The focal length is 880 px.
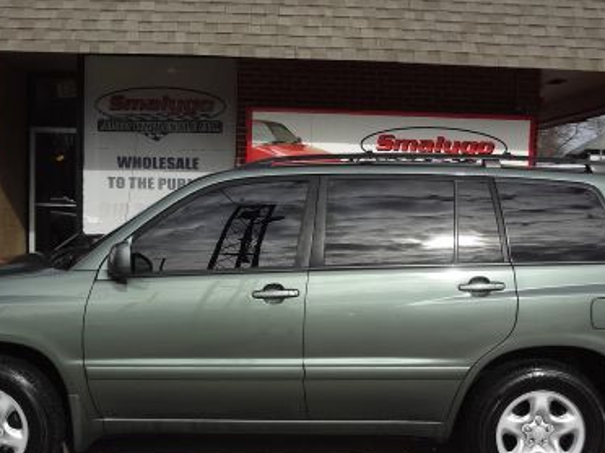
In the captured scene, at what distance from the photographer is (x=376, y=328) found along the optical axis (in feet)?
14.4

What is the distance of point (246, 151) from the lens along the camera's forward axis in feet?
30.2

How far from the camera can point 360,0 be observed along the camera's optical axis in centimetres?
859

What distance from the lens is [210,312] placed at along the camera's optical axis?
173 inches

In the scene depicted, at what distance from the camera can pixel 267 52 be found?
8.02 metres

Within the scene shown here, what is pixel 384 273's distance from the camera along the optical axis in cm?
446

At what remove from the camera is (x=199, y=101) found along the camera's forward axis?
942cm

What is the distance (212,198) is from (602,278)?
2054 millimetres

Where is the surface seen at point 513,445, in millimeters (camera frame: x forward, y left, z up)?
(4524, -1093, -1140)

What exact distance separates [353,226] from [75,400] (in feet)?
5.56

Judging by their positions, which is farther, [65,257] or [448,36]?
[448,36]

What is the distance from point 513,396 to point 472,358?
0.30 meters

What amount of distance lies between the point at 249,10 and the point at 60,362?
16.0ft

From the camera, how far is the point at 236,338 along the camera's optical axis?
439cm

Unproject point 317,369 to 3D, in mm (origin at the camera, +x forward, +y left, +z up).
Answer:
(4399, -78, -724)

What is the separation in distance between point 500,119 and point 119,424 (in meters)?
5.90

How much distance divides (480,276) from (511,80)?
5516 millimetres

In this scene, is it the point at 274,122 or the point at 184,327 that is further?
the point at 274,122

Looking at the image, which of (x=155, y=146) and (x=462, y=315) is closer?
(x=462, y=315)

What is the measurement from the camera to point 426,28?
8.42 m

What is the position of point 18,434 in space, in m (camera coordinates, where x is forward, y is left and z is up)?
(4.42, 1.47, -1.07)
